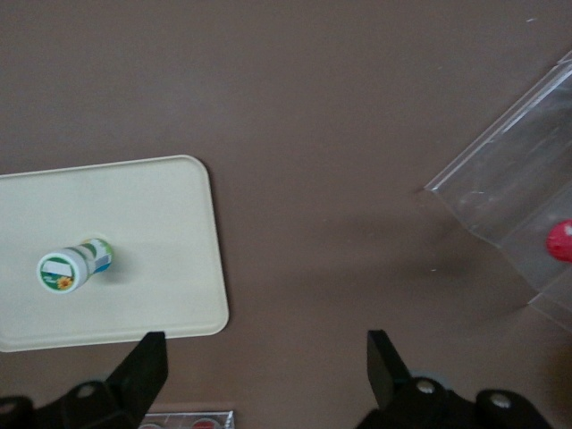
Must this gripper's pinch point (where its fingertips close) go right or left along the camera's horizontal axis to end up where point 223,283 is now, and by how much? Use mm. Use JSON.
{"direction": "left", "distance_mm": 88}

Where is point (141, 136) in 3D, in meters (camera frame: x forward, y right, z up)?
(0.477, -0.207, 0.110)

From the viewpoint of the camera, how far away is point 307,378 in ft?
1.756

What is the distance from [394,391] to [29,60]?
59.1 centimetres

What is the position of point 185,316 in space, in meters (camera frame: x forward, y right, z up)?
(0.519, -0.158, -0.154)

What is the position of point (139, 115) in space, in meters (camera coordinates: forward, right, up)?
(0.472, -0.207, 0.137)

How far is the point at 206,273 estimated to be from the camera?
0.506 meters

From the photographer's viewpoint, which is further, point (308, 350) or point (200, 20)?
point (308, 350)

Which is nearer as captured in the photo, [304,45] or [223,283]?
[304,45]

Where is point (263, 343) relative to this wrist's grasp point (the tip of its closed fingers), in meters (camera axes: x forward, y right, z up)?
(0.372, -0.032, -0.144)

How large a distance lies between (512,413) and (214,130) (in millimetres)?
451

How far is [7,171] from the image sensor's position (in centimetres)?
49.2

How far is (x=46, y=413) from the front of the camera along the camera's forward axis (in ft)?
0.313

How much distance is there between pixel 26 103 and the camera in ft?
1.556

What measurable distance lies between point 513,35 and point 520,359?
1.523 ft

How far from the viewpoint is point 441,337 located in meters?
0.517

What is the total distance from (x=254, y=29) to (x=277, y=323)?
1.356 feet

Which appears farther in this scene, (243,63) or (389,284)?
(389,284)

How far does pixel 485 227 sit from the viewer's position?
0.485 m

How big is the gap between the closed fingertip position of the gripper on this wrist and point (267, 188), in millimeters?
343

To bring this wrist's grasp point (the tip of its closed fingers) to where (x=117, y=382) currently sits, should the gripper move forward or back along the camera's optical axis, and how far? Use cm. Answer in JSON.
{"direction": "back", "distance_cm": 5.0}

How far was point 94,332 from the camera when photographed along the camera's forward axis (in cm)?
52.9

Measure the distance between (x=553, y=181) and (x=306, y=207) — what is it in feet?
1.128

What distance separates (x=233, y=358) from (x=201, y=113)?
37.0cm

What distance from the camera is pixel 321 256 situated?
50.0 cm
